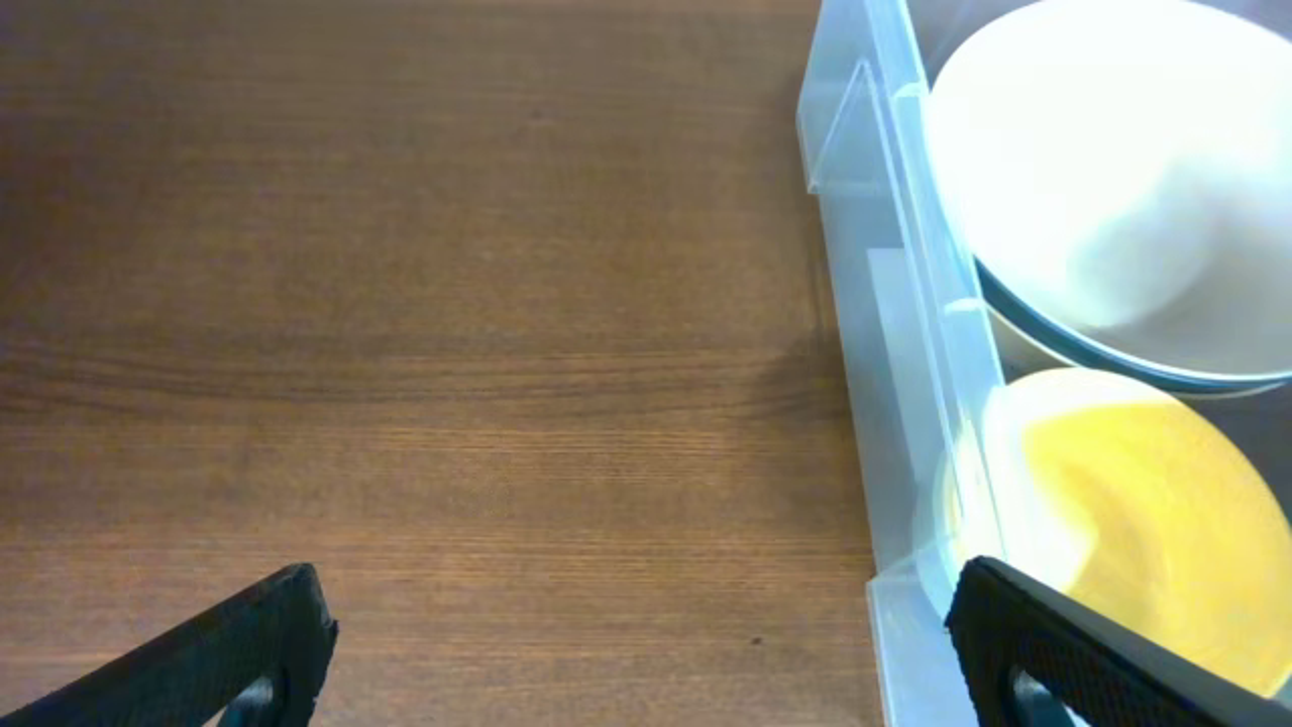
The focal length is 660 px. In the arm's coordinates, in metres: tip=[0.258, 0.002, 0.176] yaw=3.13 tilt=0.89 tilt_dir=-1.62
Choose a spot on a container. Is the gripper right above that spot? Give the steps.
Container: pixel (925, 380)
Going straight down, the gripper lands at: (617, 640)
Offset right in the picture ≈ 0.095 m
Offset up in the picture ≈ 0.075 m
Picture right, in the arm's axes = (cos(yaw), sin(yaw)) = (cos(3.13), sin(3.13)) = (-1.000, 0.012)
Picture up, in the arm's axes = (-sin(yaw), cos(yaw)) = (-0.012, -1.000)
Move = offset right × picture right + offset up × picture up = 0.095 × (-1.000, 0.012) + 0.075 × (-0.012, -1.000) = (-0.096, -0.074) m
Target = tip + move = (0.258, 0.002) + (-0.096, -0.074) = (0.162, -0.072) m
Length of the move = √((-0.096)² + (-0.074)²) = 0.121 m
Lined up (within 0.02 m)? 0.121 ≥ 0.02, so no
